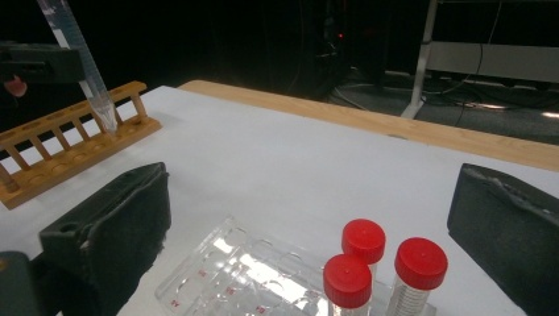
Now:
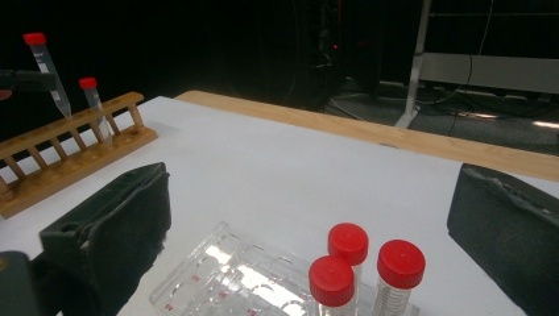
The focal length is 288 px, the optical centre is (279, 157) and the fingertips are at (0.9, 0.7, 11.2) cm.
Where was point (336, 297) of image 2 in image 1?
[353, 298]
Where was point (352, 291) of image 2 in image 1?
[369, 292]
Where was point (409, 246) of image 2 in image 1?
[430, 245]
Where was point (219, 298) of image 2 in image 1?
[226, 294]
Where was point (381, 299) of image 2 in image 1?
[397, 298]
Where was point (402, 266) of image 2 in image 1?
[423, 266]
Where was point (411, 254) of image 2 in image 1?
[433, 254]
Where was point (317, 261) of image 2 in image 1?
[331, 260]
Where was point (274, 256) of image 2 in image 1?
[283, 251]
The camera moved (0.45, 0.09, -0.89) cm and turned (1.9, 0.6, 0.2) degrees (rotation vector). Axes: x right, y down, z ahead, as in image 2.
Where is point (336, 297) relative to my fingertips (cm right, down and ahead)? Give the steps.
Match in image 1: (353, 298)
Lens distortion: small
Without the rotation = (353, 298) rotated by (-1.9, -0.6, -0.2) degrees = (352, 309)
Disparity in x = 352 − 336 = 16 px
Pixels from centre = 352 − 279 = 73 px
Depth = (focal length × move right − pixels from centre × move ahead) ÷ disparity = (288 × 0.45 − 73 × (-0.89)) ÷ 16 = (129.6 − (-64.97)) ÷ 16 = 194.57 ÷ 16 = 12.2 cm
Right of the camera = (x − centre x) × depth ÷ focal length = (336 − 279) × 12.2 ÷ 288 = 2.4 cm
Down from the camera = (y − centre y) × depth ÷ focal length = (297 − 157) × 12.2 ÷ 288 = 5.9 cm
From the fingertips = (right, down, depth) − fingertips = (2.4, 5.9, 12.2) − (0.9, 0.7, 11.2) = (1.5, 5.2, 1.0) cm
Between the fingers? no
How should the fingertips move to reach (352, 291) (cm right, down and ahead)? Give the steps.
Match in image 1: (369, 292)
Lens distortion: small
Without the rotation = (369, 292) rotated by (-1.9, -0.6, -0.2) degrees = (368, 303)
Disparity in x = 368 − 352 = 16 px
Pixels from centre = 368 − 279 = 89 px
Depth = (focal length × move right − pixels from centre × move ahead) ÷ disparity = (288 × 0.45 − 89 × (-0.89)) ÷ 16 = (129.6 − (-79.21)) ÷ 16 = 208.81 ÷ 16 = 13.1 cm
Right of the camera = (x − centre x) × depth ÷ focal length = (352 − 279) × 13.1 ÷ 288 = 3.3 cm
Down from the camera = (y − centre y) × depth ÷ focal length = (291 − 157) × 13.1 ÷ 288 = 6.1 cm
From the fingertips = (right, down, depth) − fingertips = (3.3, 6.1, 13.1) − (0.9, 0.7, 11.2) = (2.4, 5.4, 1.9) cm
Between the fingers? no
